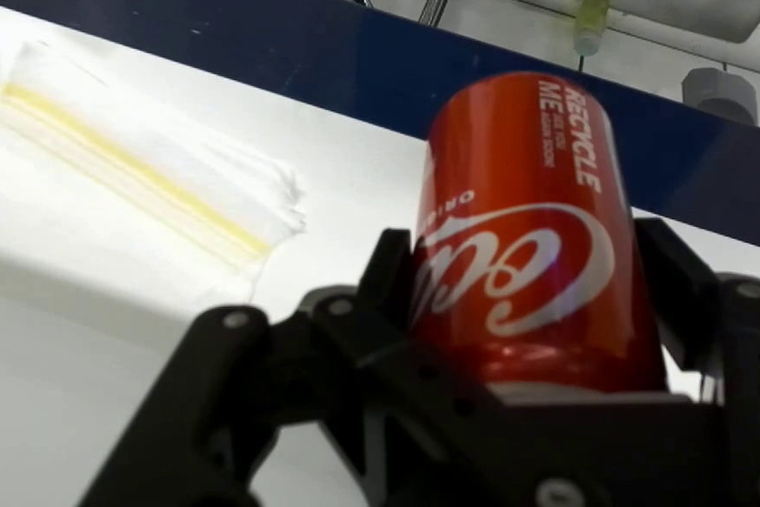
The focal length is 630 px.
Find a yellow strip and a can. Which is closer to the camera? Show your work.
Yellow strip: at (135, 168), depth ≈ 32.1 cm
Can: at (513, 142), depth ≈ 15.7 cm
Depths: 15.7 < 32.1
Closer: can
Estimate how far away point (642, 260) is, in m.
0.148
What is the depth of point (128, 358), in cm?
49.1
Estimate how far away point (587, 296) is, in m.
0.128
